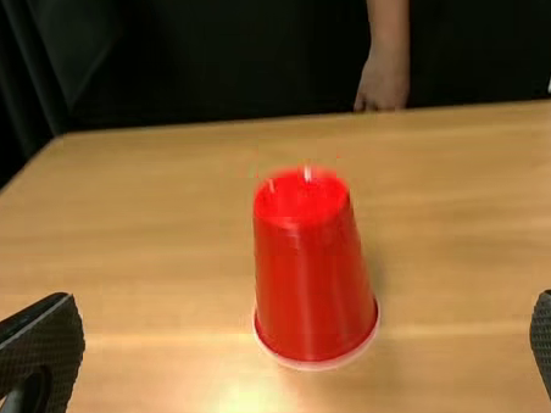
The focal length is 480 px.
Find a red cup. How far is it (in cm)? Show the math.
Location: (317, 310)
Edges: (315, 168), (317, 368)
Apparent size = √((317 - 315)² + (368 - 168)²) = 200 px
Physical size ≈ 13.7 cm
Depth = focal length × physical size / apparent size = 480 × 13.7 / 200 = 32.9 cm
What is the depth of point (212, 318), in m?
0.371
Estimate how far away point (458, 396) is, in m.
0.300
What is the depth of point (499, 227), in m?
0.428
